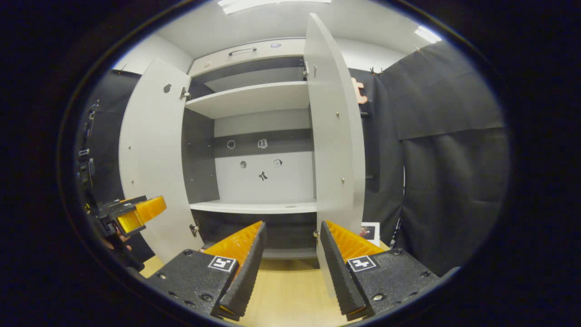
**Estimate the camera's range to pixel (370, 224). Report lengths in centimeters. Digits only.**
62.2

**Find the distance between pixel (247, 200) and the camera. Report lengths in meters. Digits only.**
0.687

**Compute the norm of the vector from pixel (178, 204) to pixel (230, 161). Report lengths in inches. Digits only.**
14.4

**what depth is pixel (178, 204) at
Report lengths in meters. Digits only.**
0.369

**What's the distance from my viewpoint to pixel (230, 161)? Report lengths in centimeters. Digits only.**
67.7

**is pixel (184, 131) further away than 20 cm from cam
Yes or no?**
yes

